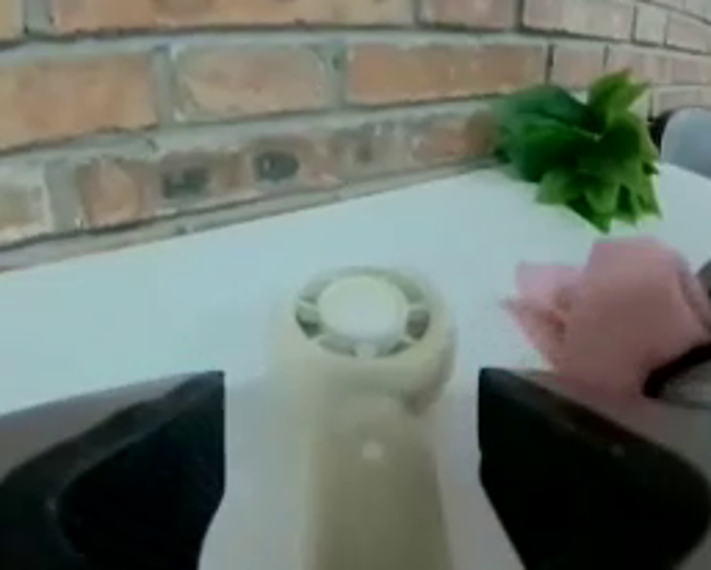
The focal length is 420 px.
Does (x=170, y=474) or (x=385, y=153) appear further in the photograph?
(x=385, y=153)

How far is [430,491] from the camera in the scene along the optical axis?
5.74 inches

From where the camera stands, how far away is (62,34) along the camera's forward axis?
6.35 inches

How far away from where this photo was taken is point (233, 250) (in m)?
0.257

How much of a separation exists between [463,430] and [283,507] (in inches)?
2.92

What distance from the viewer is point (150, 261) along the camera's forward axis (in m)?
0.240

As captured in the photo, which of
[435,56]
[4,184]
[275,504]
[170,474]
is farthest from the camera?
[435,56]

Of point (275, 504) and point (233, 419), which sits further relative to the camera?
point (233, 419)

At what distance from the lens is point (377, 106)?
0.283 metres

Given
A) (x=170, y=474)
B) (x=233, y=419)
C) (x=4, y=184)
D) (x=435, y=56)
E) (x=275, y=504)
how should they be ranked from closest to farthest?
(x=170, y=474) < (x=275, y=504) < (x=233, y=419) < (x=4, y=184) < (x=435, y=56)

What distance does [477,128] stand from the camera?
346mm

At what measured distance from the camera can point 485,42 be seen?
0.299 m

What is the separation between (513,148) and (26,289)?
370 mm

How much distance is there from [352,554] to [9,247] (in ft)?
0.796

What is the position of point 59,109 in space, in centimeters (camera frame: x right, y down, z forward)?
(-16.3, -8.7, 18.3)

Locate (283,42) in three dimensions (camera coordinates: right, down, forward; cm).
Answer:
(-4.5, -14.7, 22.3)

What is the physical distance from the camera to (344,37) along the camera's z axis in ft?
0.785

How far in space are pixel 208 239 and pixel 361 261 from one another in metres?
0.100

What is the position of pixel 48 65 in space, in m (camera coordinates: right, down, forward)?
(-0.164, -0.106, 0.167)

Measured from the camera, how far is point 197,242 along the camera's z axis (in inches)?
10.22

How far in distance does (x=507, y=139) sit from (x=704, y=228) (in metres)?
0.186

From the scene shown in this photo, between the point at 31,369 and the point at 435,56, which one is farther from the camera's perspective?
the point at 435,56

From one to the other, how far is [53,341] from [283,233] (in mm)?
150
